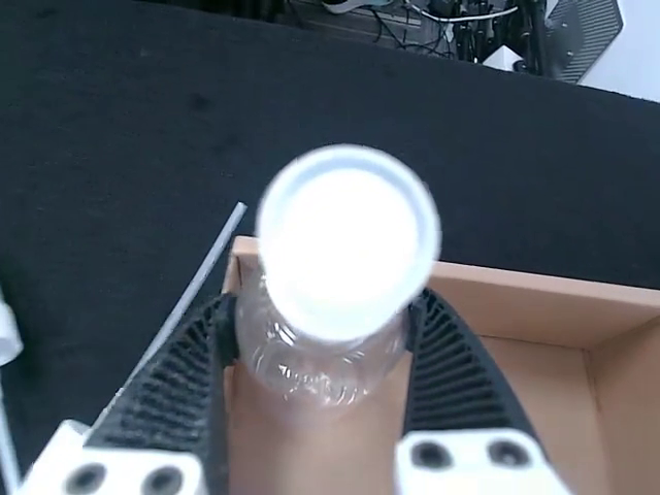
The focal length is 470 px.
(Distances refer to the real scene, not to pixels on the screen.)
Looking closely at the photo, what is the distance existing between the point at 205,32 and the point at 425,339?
0.221 meters

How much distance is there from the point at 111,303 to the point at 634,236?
0.803ft

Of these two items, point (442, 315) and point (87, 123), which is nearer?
point (442, 315)

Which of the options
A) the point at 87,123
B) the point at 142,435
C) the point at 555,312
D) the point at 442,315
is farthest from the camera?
the point at 87,123

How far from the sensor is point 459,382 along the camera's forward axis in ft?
0.316

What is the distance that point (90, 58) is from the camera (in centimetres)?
24.2

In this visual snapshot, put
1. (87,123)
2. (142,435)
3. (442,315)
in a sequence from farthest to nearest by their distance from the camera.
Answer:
(87,123)
(442,315)
(142,435)

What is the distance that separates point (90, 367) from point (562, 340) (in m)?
0.188

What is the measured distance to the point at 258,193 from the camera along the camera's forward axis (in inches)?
8.58

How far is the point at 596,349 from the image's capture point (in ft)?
0.651

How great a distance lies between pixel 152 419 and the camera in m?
0.088

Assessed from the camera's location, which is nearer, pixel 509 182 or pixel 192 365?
pixel 192 365

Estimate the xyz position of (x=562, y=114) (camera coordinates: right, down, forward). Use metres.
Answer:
(0.134, -0.072, 0.264)

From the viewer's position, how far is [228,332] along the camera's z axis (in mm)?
117

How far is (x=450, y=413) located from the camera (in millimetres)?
89

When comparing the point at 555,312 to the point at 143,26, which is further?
the point at 143,26

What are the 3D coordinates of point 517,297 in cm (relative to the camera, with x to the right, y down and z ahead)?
(6.9, 2.0, 16.7)

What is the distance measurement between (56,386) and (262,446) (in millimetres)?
79

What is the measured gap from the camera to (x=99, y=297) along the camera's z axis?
18.8cm

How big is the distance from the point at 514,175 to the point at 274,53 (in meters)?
0.144

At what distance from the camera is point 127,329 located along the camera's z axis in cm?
18.4

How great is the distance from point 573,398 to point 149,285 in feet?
0.591

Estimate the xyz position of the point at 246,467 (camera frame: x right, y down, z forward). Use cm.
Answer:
(-2.8, 8.1, 17.0)
